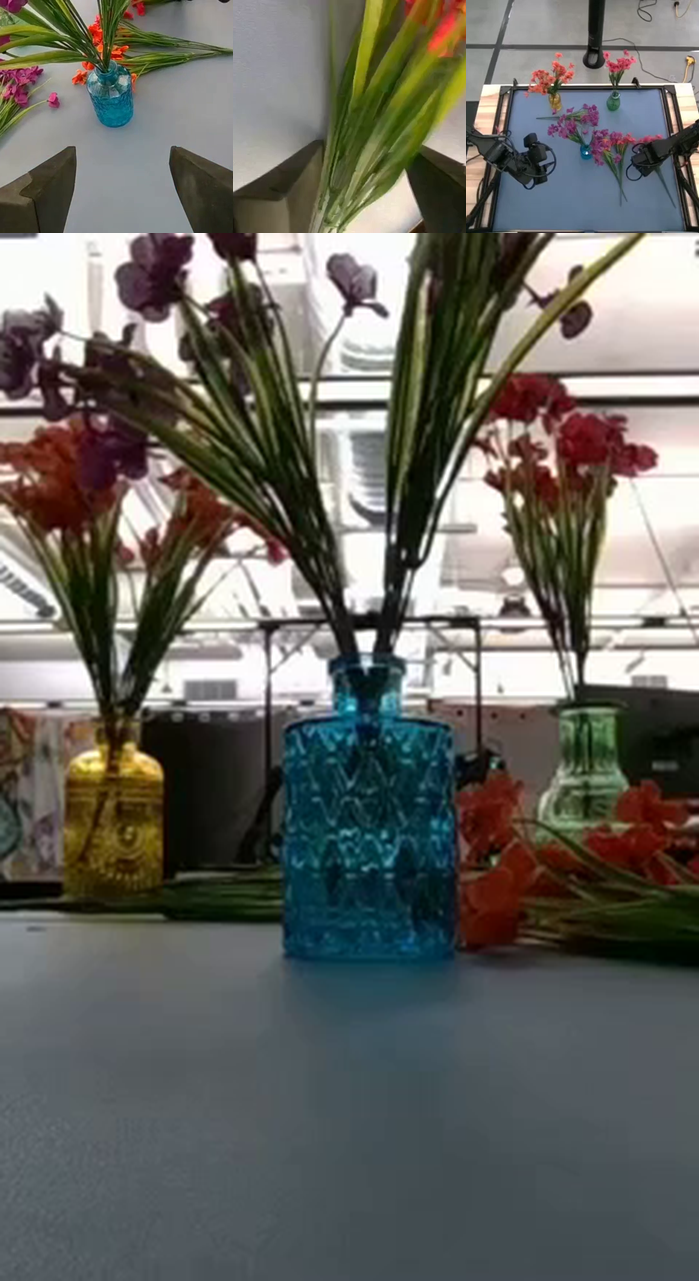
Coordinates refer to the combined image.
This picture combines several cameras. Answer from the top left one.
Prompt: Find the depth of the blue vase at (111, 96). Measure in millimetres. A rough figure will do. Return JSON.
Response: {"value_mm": 275}

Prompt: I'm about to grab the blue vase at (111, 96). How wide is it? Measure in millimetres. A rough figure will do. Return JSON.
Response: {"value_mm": 58}

